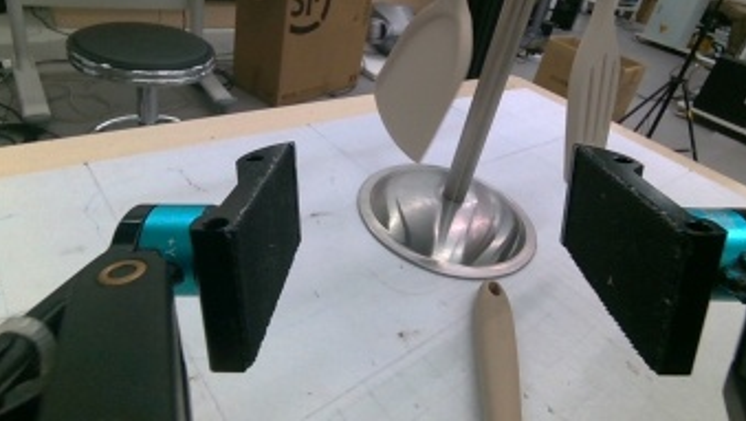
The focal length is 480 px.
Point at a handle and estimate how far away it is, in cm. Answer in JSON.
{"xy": [496, 336], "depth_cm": 27.5}
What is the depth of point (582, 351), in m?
0.298
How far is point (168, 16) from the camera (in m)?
1.957
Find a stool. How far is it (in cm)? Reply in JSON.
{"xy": [152, 56], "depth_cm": 107.9}
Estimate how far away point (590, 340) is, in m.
0.308
